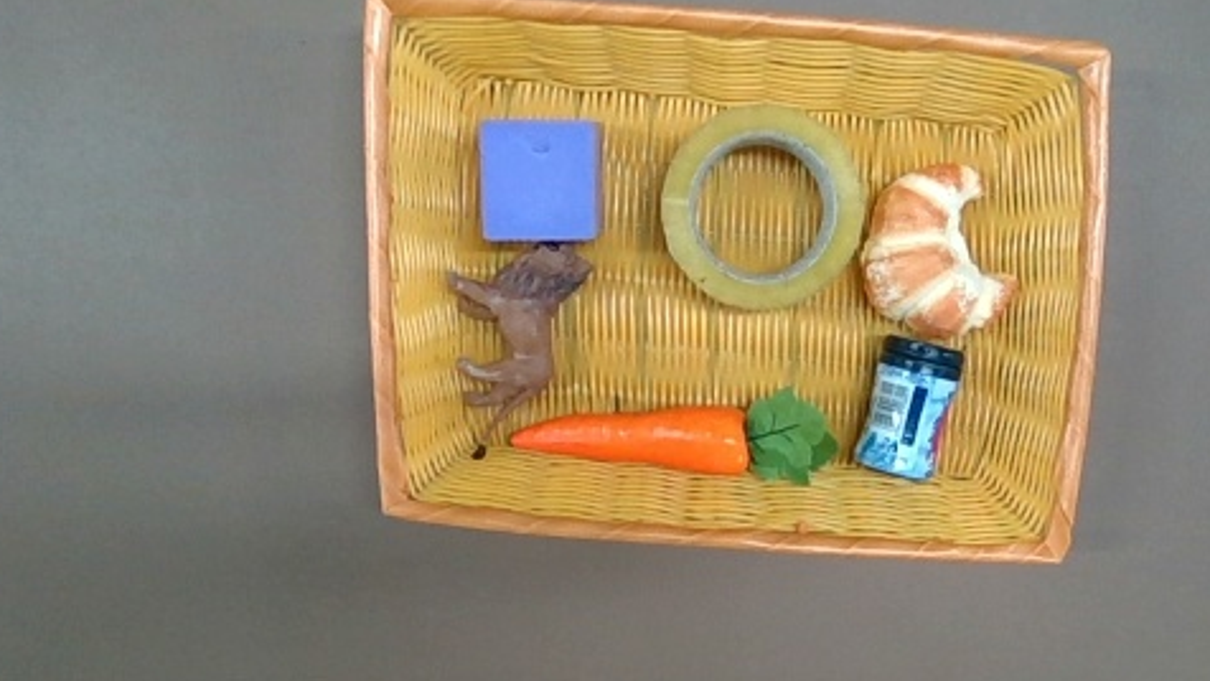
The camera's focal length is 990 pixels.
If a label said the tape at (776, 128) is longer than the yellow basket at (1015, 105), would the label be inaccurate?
Yes.
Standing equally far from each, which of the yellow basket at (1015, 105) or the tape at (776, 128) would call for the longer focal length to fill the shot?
The tape.
